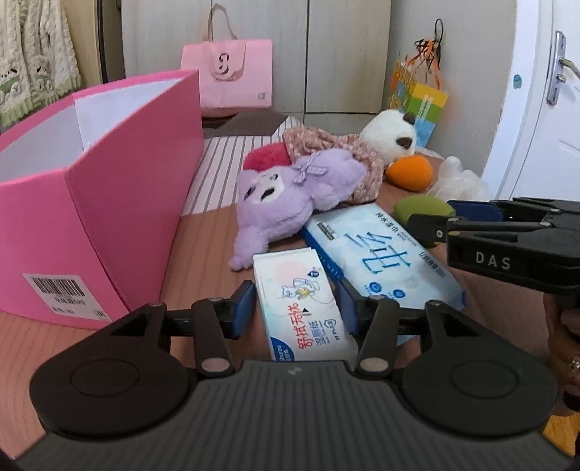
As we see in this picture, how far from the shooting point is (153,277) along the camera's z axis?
0.154 meters

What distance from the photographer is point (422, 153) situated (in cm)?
38.9

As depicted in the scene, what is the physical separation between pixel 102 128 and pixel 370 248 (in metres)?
0.383

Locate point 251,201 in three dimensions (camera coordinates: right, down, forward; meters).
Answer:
(-0.030, -0.016, 0.193)

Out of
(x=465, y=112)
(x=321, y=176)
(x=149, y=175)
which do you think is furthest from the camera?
(x=465, y=112)

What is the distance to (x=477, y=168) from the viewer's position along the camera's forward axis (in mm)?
569

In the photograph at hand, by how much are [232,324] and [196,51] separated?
95.0 cm

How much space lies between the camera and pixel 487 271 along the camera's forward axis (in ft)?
0.319

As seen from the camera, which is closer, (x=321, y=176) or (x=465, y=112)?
(x=321, y=176)

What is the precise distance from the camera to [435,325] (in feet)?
0.254

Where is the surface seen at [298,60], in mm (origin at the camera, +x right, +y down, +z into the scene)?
(23, -619, 895)

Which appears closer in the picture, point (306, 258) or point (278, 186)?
point (306, 258)

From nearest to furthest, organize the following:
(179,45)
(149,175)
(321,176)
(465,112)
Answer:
1. (149,175)
2. (321,176)
3. (465,112)
4. (179,45)

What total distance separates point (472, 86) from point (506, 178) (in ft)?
0.865

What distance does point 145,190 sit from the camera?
145 mm

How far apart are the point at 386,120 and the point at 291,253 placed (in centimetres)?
21.3

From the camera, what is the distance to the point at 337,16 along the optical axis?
0.798 m

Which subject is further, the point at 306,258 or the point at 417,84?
the point at 417,84

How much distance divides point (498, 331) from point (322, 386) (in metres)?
0.169

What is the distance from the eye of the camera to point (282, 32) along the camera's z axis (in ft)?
2.670

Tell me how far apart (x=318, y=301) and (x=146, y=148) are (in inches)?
5.39

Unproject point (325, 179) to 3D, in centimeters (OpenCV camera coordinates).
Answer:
(2.3, -3.1, 18.9)

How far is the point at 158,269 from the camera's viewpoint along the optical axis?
0.163 meters
